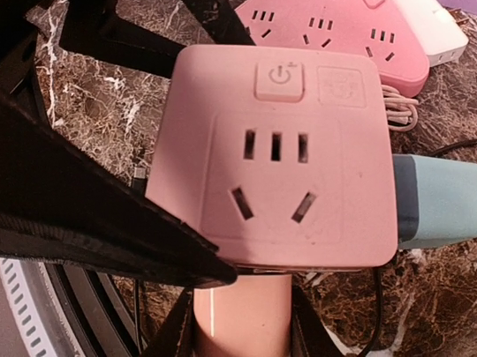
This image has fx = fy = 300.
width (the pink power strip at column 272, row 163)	5.7 cm
